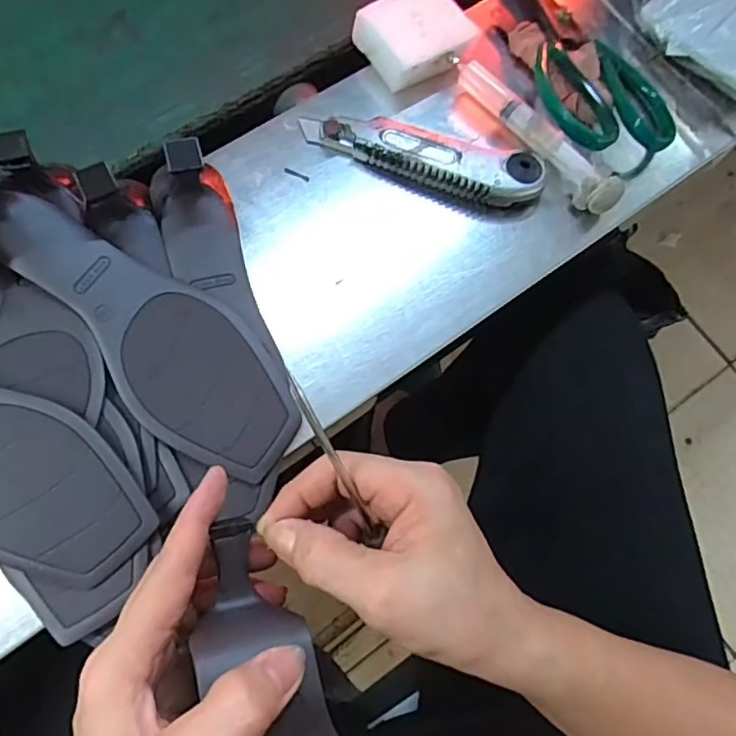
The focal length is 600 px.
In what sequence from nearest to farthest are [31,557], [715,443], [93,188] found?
[31,557] → [93,188] → [715,443]

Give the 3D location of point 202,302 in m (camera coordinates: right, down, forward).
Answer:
(-0.099, -0.039, 0.356)

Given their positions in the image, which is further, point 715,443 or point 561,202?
point 715,443

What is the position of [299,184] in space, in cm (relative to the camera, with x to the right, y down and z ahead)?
(-4.5, -12.2, 39.6)

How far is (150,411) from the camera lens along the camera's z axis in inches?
13.07

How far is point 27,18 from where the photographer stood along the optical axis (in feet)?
1.459

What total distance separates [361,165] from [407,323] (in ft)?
0.381

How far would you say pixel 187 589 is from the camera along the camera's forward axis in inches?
9.67

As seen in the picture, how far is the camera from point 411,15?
411 millimetres

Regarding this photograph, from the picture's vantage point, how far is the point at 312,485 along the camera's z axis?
0.881ft

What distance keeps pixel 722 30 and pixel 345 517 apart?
43.6cm

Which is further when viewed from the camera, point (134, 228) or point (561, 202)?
point (561, 202)

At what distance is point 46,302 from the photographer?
0.342 metres

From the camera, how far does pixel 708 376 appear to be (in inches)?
50.35

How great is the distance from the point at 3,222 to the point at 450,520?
0.295 m

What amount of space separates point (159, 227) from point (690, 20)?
40.7 centimetres

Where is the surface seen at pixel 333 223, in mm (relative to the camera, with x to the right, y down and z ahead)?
(-23, -95, 391)

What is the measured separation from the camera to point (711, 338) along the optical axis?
1.352 metres

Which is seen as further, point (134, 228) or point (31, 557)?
point (134, 228)

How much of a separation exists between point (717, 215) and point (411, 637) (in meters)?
1.615

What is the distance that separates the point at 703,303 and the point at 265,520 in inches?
55.97

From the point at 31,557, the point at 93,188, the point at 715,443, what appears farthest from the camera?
the point at 715,443

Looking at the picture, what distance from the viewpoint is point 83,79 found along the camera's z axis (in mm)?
441
